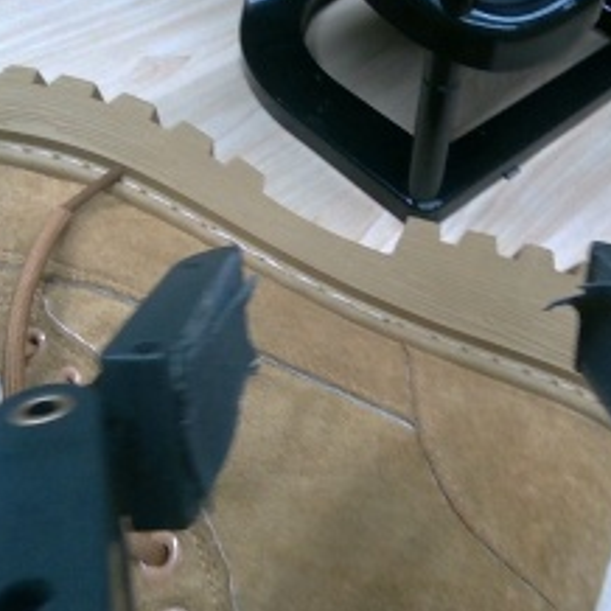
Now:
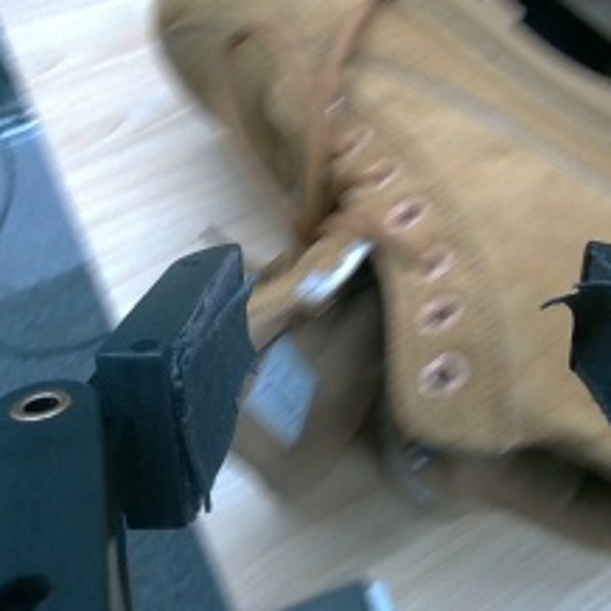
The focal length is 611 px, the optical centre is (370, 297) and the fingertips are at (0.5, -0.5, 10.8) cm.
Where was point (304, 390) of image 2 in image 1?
out of view
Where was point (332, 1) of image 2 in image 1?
[27, 202]
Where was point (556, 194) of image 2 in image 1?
[313, 421]
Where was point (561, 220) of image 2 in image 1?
[321, 457]
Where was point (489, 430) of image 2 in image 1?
out of view
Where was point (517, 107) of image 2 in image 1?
[261, 309]
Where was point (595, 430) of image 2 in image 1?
out of view
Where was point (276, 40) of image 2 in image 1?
out of view
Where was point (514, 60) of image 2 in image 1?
[255, 244]
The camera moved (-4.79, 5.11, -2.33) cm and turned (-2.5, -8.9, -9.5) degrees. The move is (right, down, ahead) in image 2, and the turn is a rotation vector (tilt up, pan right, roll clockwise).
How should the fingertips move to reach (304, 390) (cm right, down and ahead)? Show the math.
Same point in image 1: out of view, so can't triangulate
Depth by eye ≈ 18.8 cm
Right of the camera = (x - centre x) × depth / focal length = (304 - 370) × 18.8 / 611 = -2.0 cm
Down from the camera = (y - centre y) × depth / focal length = (390 - 297) × 18.8 / 611 = 2.9 cm
From the fingertips = (right, down, depth) - fingertips = (-2.0, 2.9, 18.8) - (0.5, -0.5, 10.8) = (-2.5, 3.4, 8.0) cm
Would closing now pinch that exact spot? no
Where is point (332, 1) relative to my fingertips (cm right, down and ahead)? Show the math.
Same point in image 1: (27, 202)
Lens distortion: small
Without the rotation = (27, 202) rotated by (2.5, 8.9, 9.5) degrees = (161, 137)
Disparity in x = 161 - 332 = -171 px
Pixels from centre = 161 - 370 = -209 px
Depth = (focal length × move right - pixels from centre × move ahead) / disparity = (611 × (-4.79) - (-209) × (-2.33)) / (-171) = (-2926.69 - 486.97) / (-171) = -3413.66 / (-171) = 20.0 cm
Right of the camera = (x - centre x) × depth / focal length = (332 - 370) × 20.0 / 611 = -1.2 cm
Down from the camera = (y - centre y) × depth / focal length = (1 - 297) × 20.0 / 611 = -9.7 cm
From the fingertips = (right, down, depth) - fingertips = (-1.2, -9.7, 20.0) - (0.5, -0.5, 10.8) = (-1.7, -9.2, 9.2) cm
Would closing now pinch that exact spot? no
